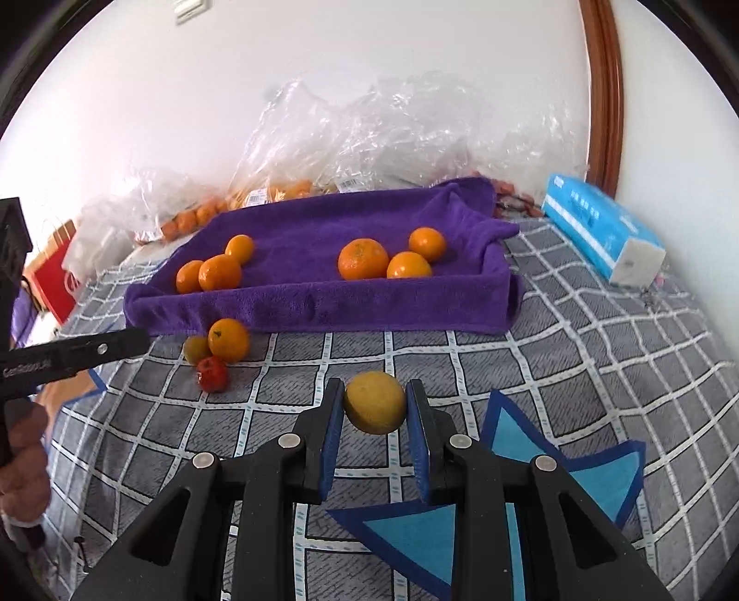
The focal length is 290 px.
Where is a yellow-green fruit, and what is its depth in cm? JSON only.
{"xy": [375, 397], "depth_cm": 10.3}
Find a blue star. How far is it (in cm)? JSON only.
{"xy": [411, 535], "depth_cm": 9.4}
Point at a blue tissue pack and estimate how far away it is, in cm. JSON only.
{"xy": [581, 211], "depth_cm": 23.4}
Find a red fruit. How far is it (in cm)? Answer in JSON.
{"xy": [211, 370], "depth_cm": 16.2}
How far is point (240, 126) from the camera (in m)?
0.410
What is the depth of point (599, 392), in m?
0.121
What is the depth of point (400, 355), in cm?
17.8
